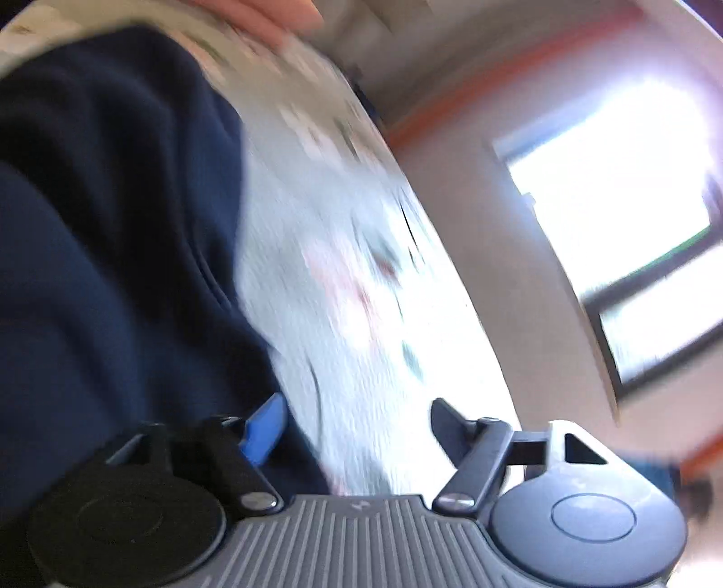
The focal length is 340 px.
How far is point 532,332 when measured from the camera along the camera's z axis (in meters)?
1.515

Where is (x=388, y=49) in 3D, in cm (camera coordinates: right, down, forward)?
(15.5, -147.7, 144.0)

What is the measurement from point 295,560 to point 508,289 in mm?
1704

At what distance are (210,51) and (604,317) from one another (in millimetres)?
1866

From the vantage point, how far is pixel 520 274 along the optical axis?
1.535 meters

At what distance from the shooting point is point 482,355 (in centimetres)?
89.0

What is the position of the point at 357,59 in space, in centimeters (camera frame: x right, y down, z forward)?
(-2.0, -131.4, 137.0)

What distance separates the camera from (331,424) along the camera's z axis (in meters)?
0.308

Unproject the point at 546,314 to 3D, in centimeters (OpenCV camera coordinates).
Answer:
(92.1, 0.5, 147.9)

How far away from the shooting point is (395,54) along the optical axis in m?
1.493

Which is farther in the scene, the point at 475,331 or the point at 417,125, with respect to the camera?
the point at 417,125

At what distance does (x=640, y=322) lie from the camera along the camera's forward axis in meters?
1.280

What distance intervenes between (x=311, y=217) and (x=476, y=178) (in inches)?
57.34

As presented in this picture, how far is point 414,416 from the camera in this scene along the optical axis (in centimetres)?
44.2

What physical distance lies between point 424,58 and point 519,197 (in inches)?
40.56

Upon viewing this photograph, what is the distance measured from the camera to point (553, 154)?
4.738ft

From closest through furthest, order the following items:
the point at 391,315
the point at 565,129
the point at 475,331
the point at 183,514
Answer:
the point at 183,514
the point at 391,315
the point at 475,331
the point at 565,129

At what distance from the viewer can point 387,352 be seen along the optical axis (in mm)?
465

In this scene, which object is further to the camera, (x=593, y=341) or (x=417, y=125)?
(x=417, y=125)

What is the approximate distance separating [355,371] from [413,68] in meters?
1.972

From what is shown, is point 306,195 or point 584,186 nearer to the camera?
point 306,195

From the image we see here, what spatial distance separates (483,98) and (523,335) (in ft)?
4.357

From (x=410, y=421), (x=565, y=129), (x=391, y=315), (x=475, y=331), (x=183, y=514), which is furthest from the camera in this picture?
(x=565, y=129)
